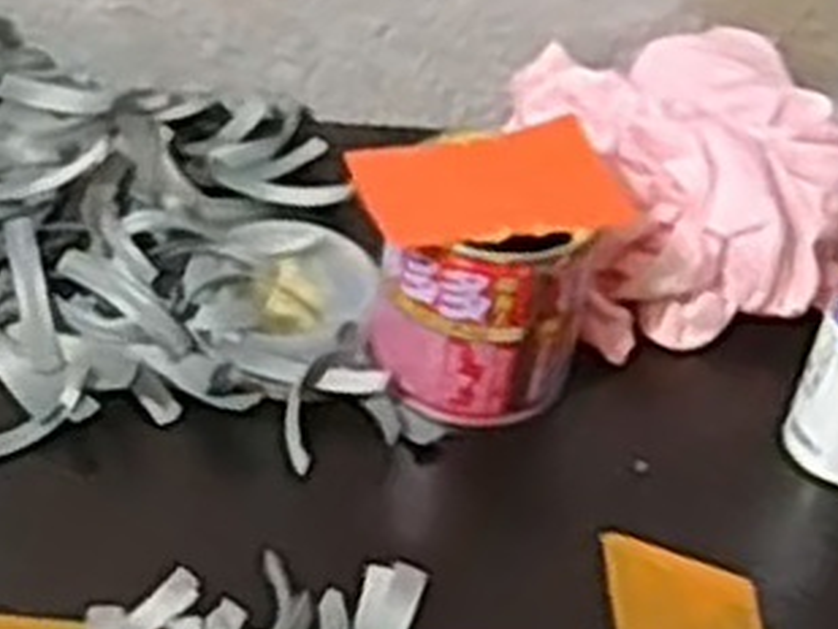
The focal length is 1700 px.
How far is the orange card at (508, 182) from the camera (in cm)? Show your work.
Opposite edges: (366, 212), (616, 169)
Actual span ~ 7.8 cm
Span in the image = sqrt((616 - 366)**2 + (212 - 169)**2) = 254 px
Distance = focal length * actual span / span in the image = 1700 * 7.8 / 254 = 52.2 cm
